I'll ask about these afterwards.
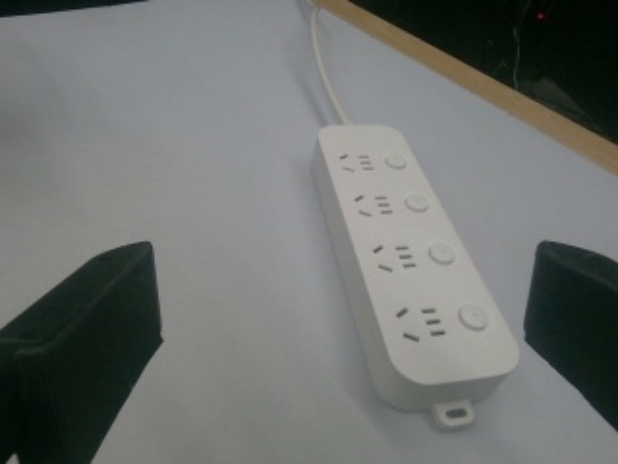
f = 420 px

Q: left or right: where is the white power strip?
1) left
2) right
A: 2
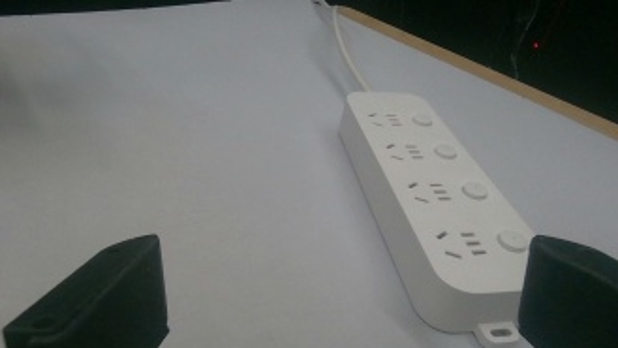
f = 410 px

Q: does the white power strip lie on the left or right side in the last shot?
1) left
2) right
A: 2
